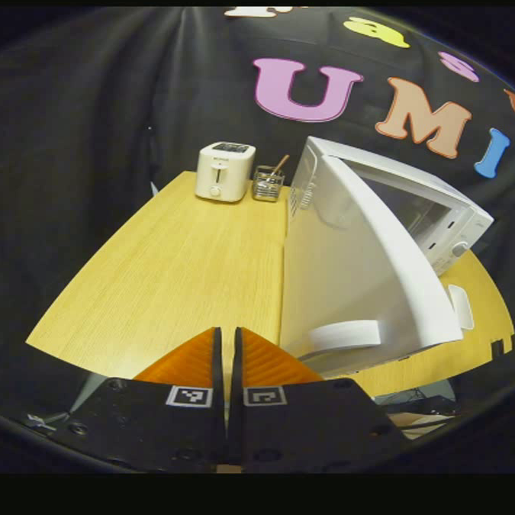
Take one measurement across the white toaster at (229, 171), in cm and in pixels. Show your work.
Actual span ~ 12.5 cm
Edge pixels: (198, 166), (249, 175)
Span in the image = sqrt((249 - 198)**2 + (175 - 166)**2) = 52 px
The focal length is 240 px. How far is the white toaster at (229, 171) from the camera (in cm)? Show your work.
Distance from the camera = focal length * actual span / span in the image = 240 * 12.5 / 52 = 57.7 cm
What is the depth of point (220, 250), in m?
0.455
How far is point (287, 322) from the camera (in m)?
0.304
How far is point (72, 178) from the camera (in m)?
0.435
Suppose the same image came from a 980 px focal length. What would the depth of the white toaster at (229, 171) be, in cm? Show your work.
Distance from the camera = focal length * actual span / span in the image = 980 * 12.5 / 52 = 235.6 cm
